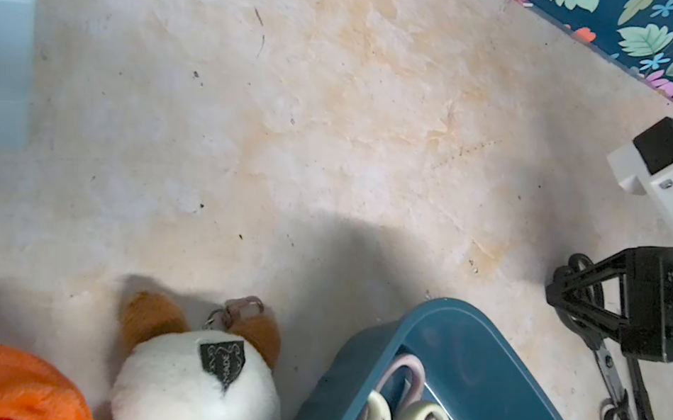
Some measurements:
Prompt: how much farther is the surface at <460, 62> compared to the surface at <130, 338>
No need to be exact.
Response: about 207 mm

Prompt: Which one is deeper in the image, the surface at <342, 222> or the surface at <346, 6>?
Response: the surface at <346, 6>

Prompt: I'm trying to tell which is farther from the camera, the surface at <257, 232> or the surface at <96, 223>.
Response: the surface at <257, 232>

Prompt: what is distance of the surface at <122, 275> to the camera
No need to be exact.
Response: about 218 mm

